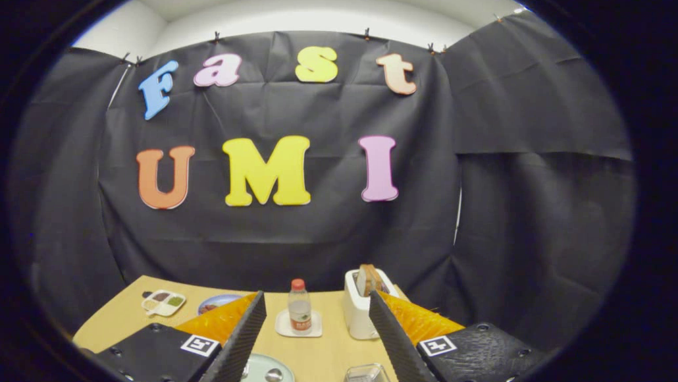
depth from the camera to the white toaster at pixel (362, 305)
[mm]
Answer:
432 mm from the camera.
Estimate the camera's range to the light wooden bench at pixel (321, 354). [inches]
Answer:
15 in.
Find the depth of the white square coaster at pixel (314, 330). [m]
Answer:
Somewhere near 0.49 m.
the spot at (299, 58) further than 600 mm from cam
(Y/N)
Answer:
Y
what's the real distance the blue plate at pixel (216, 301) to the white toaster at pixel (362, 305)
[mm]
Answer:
Just about 514 mm.
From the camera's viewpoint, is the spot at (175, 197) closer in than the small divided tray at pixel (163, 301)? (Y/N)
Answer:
N
